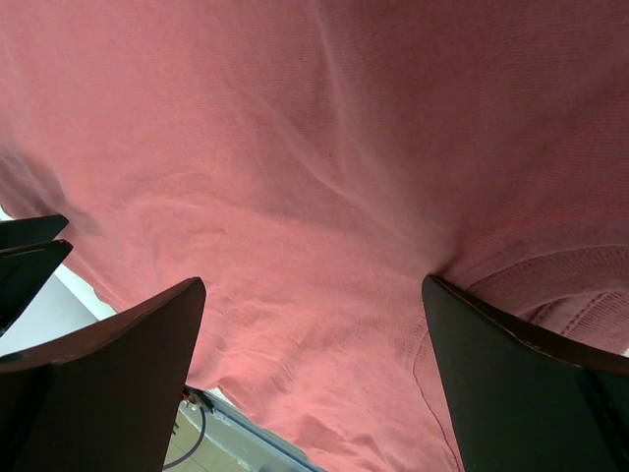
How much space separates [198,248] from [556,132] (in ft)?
0.682

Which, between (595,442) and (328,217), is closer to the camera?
(595,442)

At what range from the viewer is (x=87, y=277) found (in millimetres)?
519

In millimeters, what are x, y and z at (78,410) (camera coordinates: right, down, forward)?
(-46, 33, 73)

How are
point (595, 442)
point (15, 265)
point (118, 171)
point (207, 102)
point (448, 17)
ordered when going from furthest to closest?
point (15, 265) → point (118, 171) → point (207, 102) → point (448, 17) → point (595, 442)

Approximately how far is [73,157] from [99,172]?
2.8 cm

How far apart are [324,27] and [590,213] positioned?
88 millimetres

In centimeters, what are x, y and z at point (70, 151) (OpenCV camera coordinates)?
(-17.5, -6.3, 27.0)

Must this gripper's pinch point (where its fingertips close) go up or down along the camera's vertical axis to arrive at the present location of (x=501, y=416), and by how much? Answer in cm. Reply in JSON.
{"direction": "down", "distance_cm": 2.3}

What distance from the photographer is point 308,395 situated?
11.89 inches

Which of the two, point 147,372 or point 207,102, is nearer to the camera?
point 147,372

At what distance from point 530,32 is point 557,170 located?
1.46 inches

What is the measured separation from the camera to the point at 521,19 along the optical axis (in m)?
0.082

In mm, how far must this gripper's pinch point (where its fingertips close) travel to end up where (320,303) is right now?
56

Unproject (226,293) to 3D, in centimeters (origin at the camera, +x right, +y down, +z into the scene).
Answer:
(-6.1, 3.6, 26.2)

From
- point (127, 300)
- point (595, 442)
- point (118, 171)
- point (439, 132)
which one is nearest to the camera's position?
point (595, 442)

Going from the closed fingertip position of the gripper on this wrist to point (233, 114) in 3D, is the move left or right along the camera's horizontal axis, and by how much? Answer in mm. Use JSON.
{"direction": "left", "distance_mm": 32}

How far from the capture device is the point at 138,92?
18.1 centimetres

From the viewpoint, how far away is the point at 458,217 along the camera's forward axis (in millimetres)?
124

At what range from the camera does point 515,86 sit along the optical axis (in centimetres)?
9.2

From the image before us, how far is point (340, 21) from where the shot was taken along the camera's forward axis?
0.101 meters

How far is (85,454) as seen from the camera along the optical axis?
3.04 inches

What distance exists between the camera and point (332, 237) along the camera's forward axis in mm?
165

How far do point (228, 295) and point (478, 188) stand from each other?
0.620ft

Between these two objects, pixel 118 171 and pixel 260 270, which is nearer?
pixel 260 270

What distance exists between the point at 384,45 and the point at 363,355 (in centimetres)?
15.9

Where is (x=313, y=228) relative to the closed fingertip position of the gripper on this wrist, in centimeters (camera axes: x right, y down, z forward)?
(0.0, -2.3, 2.0)
